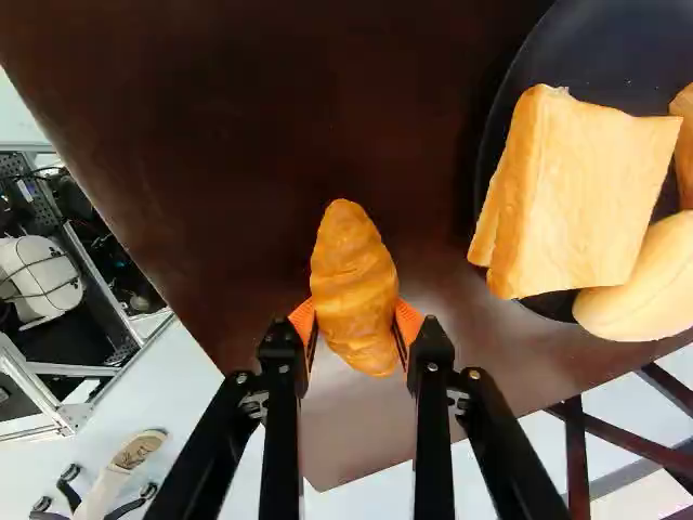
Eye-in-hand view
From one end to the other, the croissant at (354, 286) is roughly 0.11 m.
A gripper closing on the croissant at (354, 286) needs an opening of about 0.06 m.
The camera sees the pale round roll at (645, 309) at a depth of 0.18 m.
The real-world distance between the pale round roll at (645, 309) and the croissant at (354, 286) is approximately 0.21 m.
